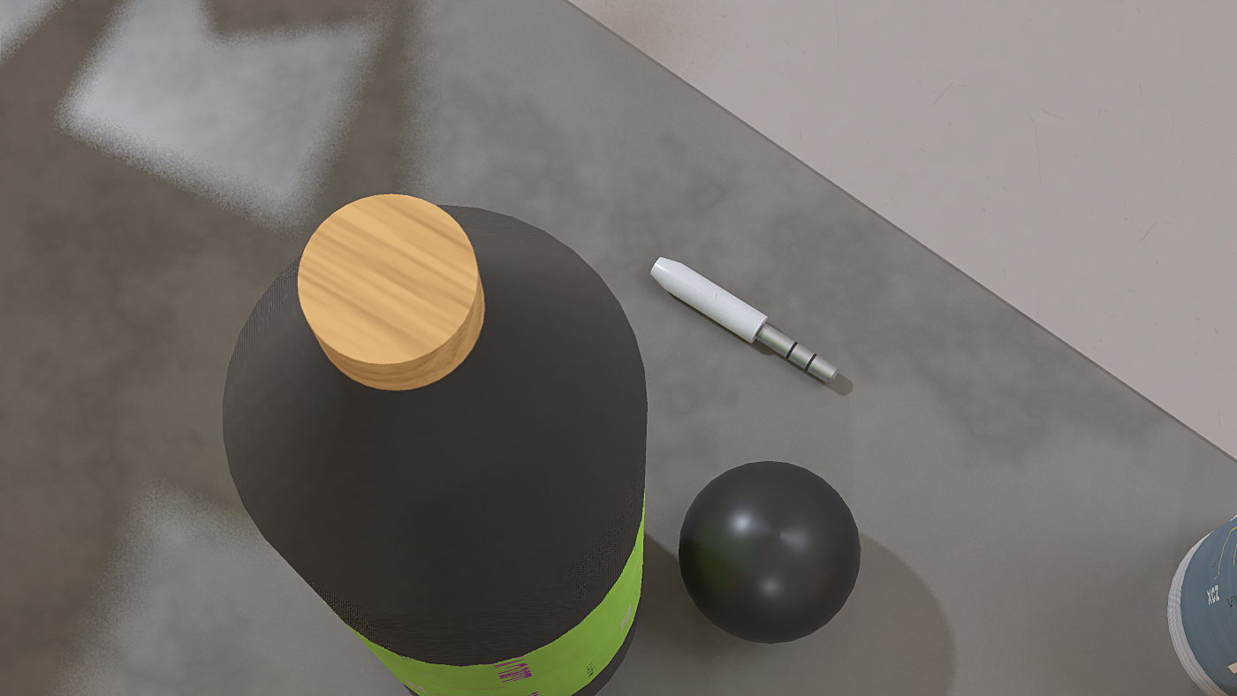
At what distance from the camera does the point at (596, 643) appear?
Answer: 502 millimetres
The point at (504, 294) nearer to the lens than the ball at (769, 552)?
Answer: yes
camera to the plug at (736, 315) distance pls
Answer: 624 millimetres
What's the length of the vector from the bottle at (450, 446) to the ball at (769, 552)?
Answer: 232 millimetres
What is the depth separation between the bottle at (450, 446) and the point at (681, 288), the farther of the two?
Answer: 289 millimetres
Could you estimate how far the point at (726, 321) is from the camera?
Answer: 626 millimetres
closer to camera: the point at (396, 416) or the point at (823, 71)?
Answer: the point at (396, 416)
